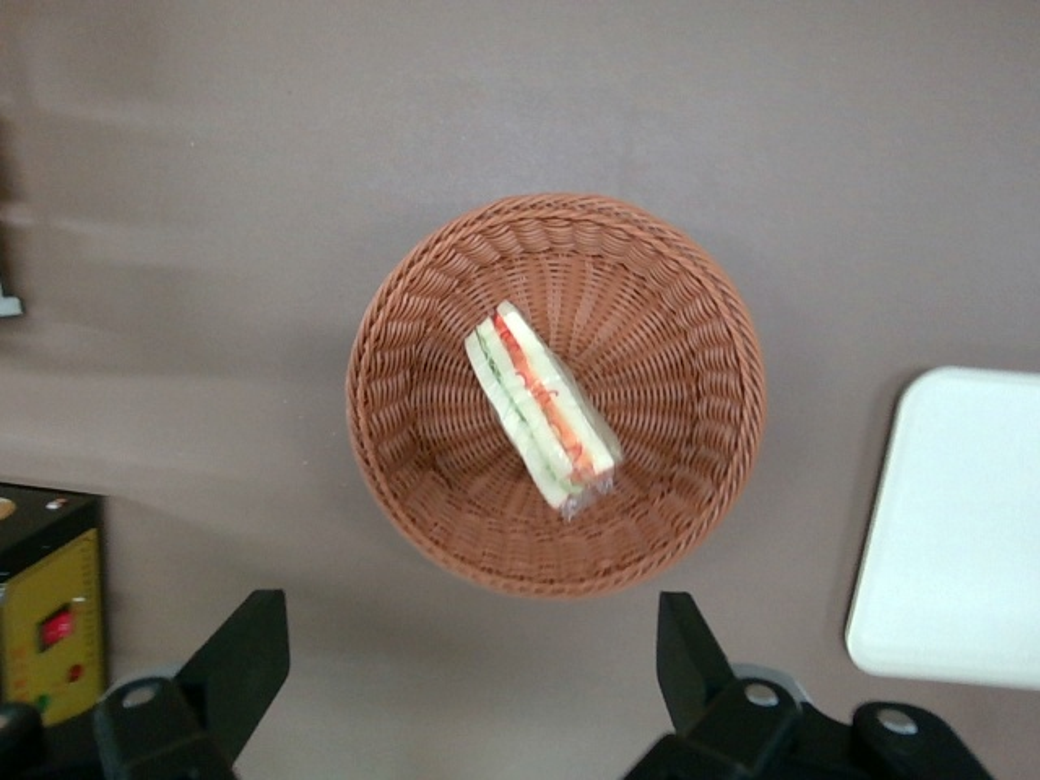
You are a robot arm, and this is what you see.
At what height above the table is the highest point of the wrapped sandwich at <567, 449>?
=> 13.1 cm
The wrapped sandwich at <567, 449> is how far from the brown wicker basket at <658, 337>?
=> 13.5 cm
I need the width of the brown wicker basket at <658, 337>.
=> 29.0 cm
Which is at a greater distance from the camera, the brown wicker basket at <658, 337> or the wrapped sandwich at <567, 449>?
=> The brown wicker basket
